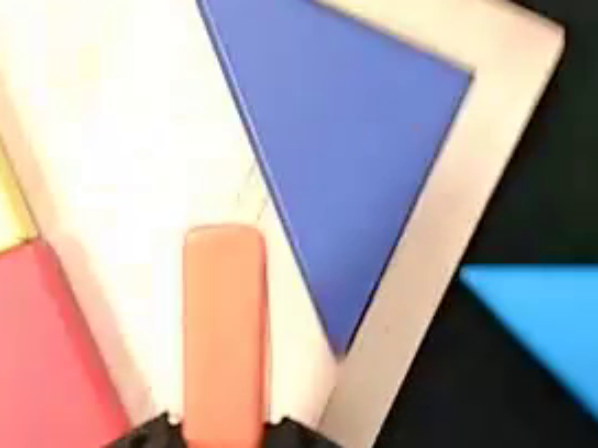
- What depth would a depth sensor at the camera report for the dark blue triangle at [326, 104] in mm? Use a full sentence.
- Measured from the camera, the dark blue triangle at [326, 104] is 155 mm away.
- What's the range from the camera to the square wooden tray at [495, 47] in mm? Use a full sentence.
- The square wooden tray at [495, 47] sits 157 mm from the camera.
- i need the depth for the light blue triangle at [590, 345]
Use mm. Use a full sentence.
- The z-distance from the camera to the light blue triangle at [590, 345] is 157 mm.
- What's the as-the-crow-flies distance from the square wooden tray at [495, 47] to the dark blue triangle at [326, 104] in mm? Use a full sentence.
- The 3D distance between the square wooden tray at [495, 47] and the dark blue triangle at [326, 104] comes to 27 mm.
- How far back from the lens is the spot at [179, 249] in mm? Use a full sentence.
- The spot at [179, 249] has a depth from the camera of 160 mm.
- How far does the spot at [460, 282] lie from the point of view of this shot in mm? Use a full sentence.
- Looking through the camera, the spot at [460, 282] is about 163 mm away.
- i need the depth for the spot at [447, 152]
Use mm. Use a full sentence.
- The image puts the spot at [447, 152] at a depth of 156 mm.
